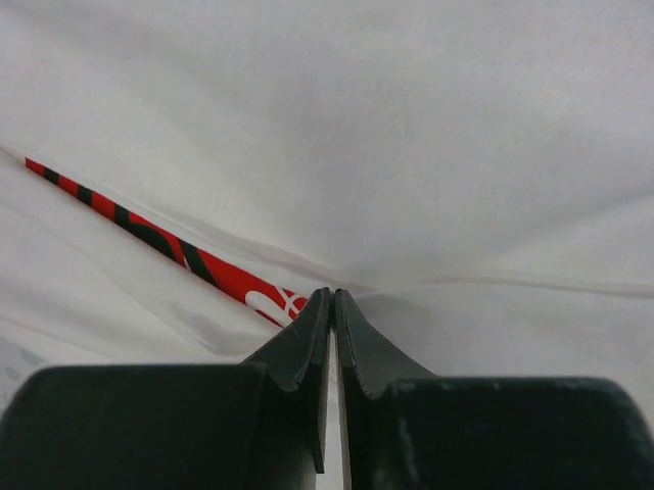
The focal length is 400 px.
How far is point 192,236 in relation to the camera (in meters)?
0.176

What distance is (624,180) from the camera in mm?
133

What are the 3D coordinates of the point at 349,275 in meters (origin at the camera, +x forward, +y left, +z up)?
(0.161, -0.006, -0.009)

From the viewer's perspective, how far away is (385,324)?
16.6 cm

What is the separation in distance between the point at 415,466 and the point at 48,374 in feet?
0.103

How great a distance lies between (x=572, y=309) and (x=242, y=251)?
0.132 meters

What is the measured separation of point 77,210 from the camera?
0.184 m

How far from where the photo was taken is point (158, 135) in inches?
6.55

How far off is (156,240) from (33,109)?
7.9 cm

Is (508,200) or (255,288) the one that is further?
(255,288)

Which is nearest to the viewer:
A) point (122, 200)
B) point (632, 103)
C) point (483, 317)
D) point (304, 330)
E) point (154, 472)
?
point (154, 472)

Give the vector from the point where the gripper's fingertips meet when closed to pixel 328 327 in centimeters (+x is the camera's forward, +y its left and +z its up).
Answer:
(-4.6, 0.0, -0.2)

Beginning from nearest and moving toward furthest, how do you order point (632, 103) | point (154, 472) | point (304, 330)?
point (154, 472) → point (304, 330) → point (632, 103)

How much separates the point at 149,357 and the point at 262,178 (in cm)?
11.0

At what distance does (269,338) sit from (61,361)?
13.0 cm

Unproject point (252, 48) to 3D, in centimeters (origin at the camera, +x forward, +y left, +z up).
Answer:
(14.8, 3.0, 7.5)

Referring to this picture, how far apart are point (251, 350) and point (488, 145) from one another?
0.125 meters

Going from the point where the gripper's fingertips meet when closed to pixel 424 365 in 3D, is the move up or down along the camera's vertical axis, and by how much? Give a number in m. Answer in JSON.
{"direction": "down", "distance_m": 0.030}

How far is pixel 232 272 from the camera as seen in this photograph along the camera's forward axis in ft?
0.574

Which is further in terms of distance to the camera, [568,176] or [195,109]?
[195,109]

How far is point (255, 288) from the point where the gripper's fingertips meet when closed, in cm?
4.2

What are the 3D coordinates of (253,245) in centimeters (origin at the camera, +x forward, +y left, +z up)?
(17.0, 3.4, 0.3)

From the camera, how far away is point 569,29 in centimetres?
12.4

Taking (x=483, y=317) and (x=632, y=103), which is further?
(x=483, y=317)

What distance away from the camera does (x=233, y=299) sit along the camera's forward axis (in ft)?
0.580

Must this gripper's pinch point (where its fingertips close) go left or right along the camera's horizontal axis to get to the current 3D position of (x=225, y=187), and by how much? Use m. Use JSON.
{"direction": "left", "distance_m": 0.044}

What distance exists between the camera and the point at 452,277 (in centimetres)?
15.5
